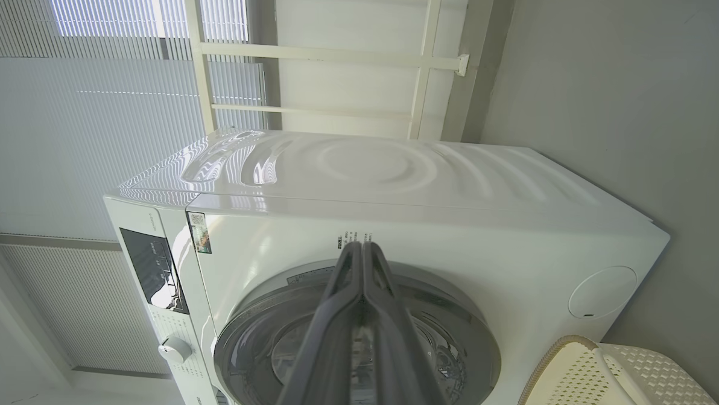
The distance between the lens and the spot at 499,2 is 824 millimeters.
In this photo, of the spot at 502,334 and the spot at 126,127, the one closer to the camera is the spot at 502,334.
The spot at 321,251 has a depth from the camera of 393 millimeters.
